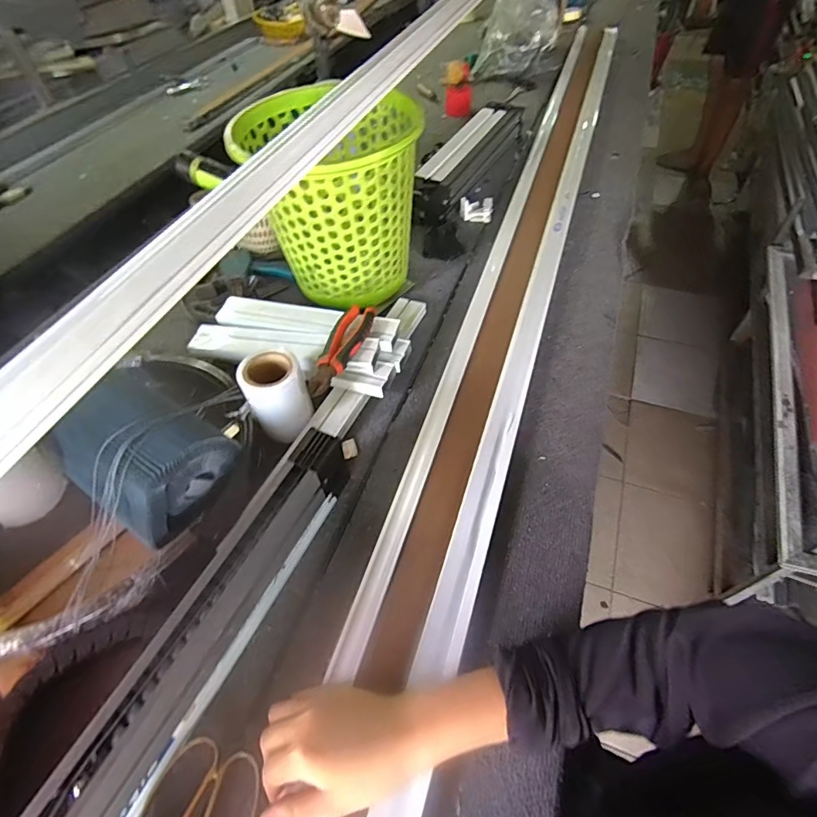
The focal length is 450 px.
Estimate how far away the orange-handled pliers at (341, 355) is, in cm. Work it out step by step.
Edges: (370, 307), (311, 395)
Actual size parallel to the image plane ~ 13.9 cm
Apparent size = sqrt((370 - 311)**2 + (395 - 307)**2) = 106 px
Distance from the camera = focal length * actual size / apparent size = 450 * 13.9 / 106 = 59.0 cm
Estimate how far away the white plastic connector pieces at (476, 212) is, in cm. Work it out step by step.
Edges: (459, 210), (493, 210)
Actual size parallel to the image plane ~ 6.6 cm
Apparent size = 493 - 459 = 34 px
Distance from the camera = focal length * actual size / apparent size = 450 * 6.6 / 34 = 87.4 cm
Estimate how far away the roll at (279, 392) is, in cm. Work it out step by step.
Edges: (248, 356), (291, 442)
Actual size parallel to the image plane ~ 11.6 cm
Apparent size = sqrt((291 - 248)**2 + (442 - 356)**2) = 96 px
Distance from the camera = focal length * actual size / apparent size = 450 * 11.6 / 96 = 54.4 cm
